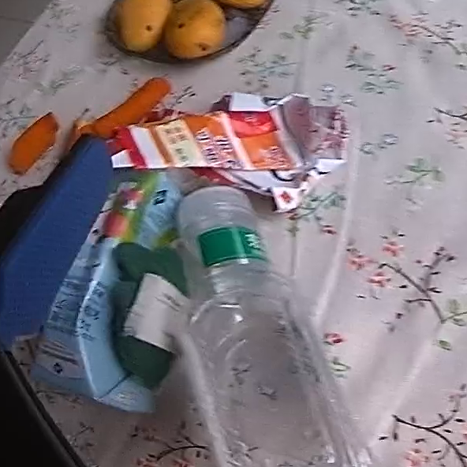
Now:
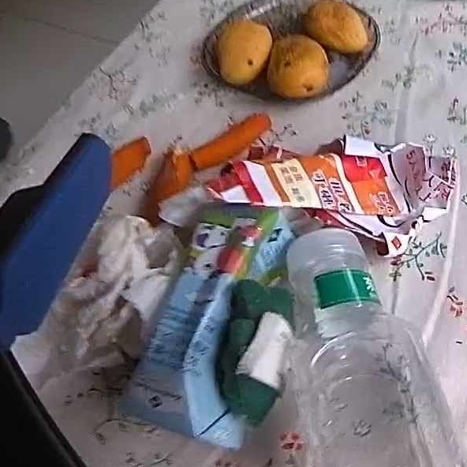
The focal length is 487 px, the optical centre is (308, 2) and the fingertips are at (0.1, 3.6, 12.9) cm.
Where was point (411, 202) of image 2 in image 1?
[304, 154]
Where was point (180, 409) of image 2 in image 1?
[79, 374]
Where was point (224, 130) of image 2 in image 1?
[126, 98]
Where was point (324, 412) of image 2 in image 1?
[230, 373]
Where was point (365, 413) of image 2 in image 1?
[270, 374]
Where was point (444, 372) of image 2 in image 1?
[347, 329]
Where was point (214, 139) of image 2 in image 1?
[116, 107]
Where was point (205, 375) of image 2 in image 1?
[100, 340]
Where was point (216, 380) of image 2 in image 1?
[112, 344]
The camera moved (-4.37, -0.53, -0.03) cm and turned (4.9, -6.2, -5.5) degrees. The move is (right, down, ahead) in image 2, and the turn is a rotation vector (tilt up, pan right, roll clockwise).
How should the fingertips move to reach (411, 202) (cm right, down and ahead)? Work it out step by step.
Same point in image 1: (304, 154)
Lens distortion: too large to triangulate
Estimated depth ≈ 27.0 cm
Right of the camera ≈ 6.2 cm
Down from the camera ≈ 12.0 cm
Offset = (right, down, depth) − fingertips = (6.2, 12.0, 27.0) − (0.1, 3.6, 12.9) = (6.1, 8.4, 14.1) cm
If I closed now, would that point be between the fingertips? no
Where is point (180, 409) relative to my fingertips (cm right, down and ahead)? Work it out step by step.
Same point in image 1: (79, 374)
Lens distortion: too large to triangulate
Estimated depth ≈ 13.6 cm
Right of the camera ≈ -5.1 cm
Down from the camera ≈ 16.1 cm
Offset = (right, down, depth) − fingertips = (-5.1, 16.1, 13.6) − (0.1, 3.6, 12.9) = (-5.2, 12.5, 0.7) cm
If I closed now, would that point be between the fingertips? no
